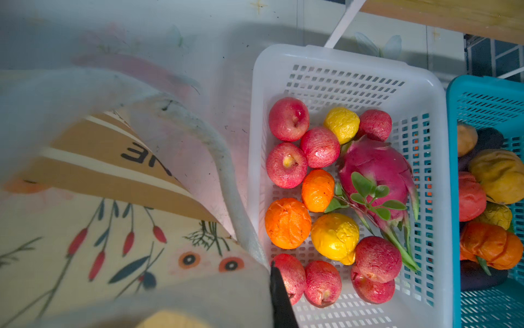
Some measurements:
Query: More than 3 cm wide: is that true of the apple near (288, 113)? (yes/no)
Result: yes
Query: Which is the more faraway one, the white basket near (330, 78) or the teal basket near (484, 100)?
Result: teal basket
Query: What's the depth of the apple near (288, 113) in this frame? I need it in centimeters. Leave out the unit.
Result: 25.2
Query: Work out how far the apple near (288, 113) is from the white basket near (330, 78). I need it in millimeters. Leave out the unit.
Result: 72
